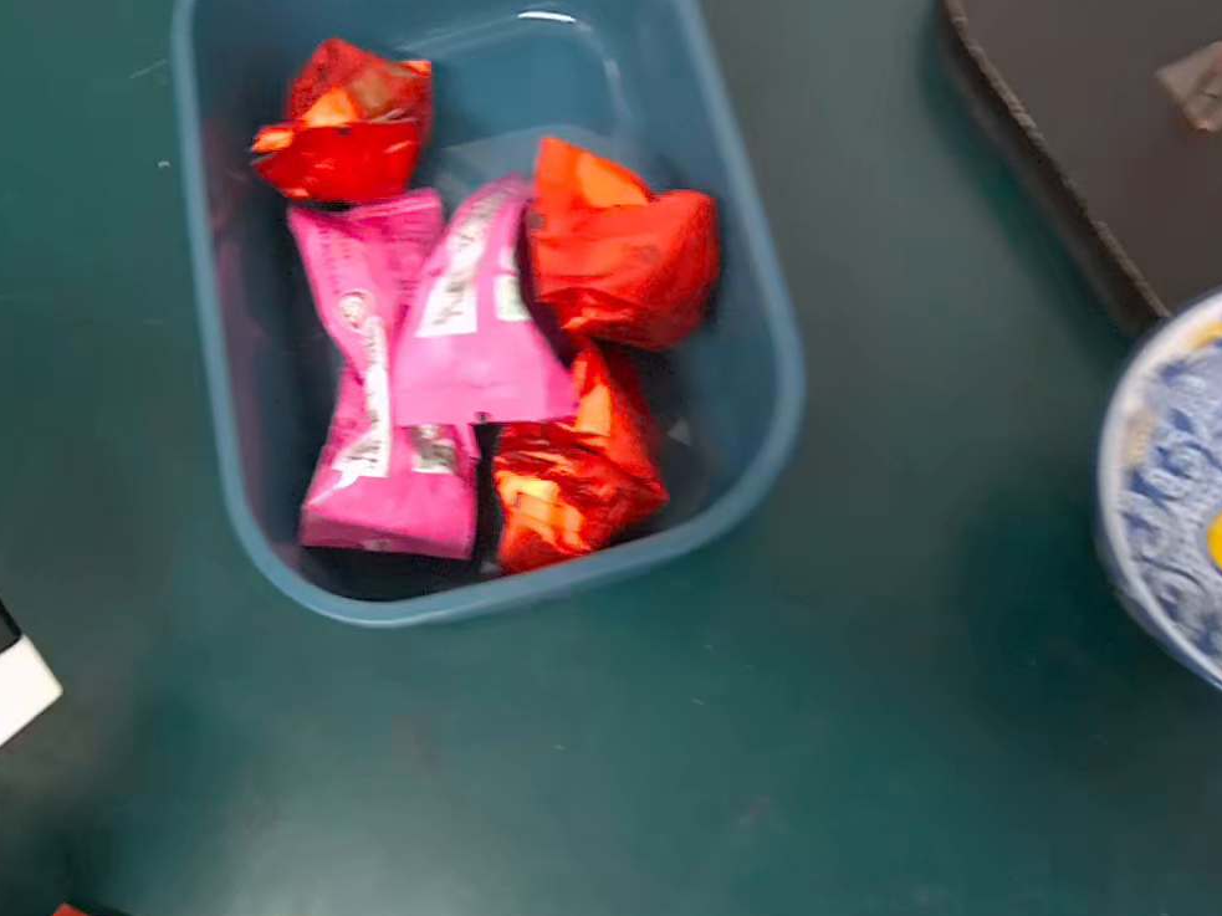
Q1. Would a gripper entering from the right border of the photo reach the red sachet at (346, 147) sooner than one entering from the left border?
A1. No.

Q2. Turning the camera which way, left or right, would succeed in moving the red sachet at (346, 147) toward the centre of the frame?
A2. Left.

